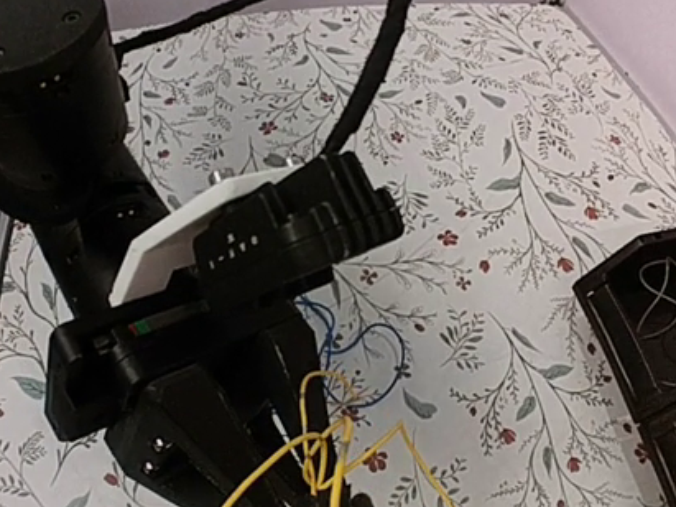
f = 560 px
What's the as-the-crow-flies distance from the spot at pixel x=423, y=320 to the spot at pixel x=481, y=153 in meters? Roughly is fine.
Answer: I'd say 0.20 metres.
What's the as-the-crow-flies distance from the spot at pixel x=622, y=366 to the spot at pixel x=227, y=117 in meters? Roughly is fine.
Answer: I'd say 0.42 metres.
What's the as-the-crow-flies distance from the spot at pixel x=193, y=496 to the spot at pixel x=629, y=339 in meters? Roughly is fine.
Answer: I'd say 0.32 metres.
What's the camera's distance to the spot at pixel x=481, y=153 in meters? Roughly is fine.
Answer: Roughly 0.53 metres from the viewpoint.
